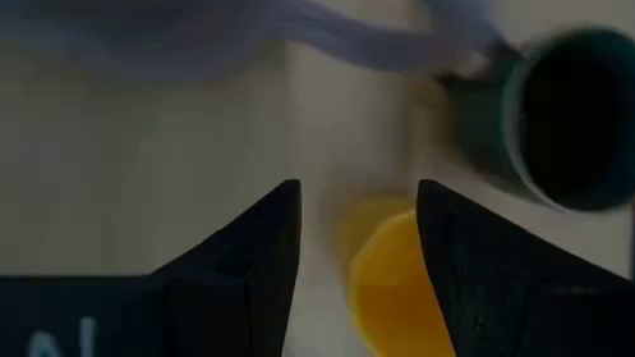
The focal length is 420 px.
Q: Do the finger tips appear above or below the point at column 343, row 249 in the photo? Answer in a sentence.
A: In the photo, the finger tips are above the point at column 343, row 249.
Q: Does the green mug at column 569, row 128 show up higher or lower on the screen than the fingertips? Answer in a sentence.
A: In the camera image, the green mug at column 569, row 128 appears higher than the fingertips.
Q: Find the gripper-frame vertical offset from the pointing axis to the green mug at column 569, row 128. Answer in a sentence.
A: The gripper should go 1.5 in down.
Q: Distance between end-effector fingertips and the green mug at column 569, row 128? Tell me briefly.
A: 8.9 in in a straight line.
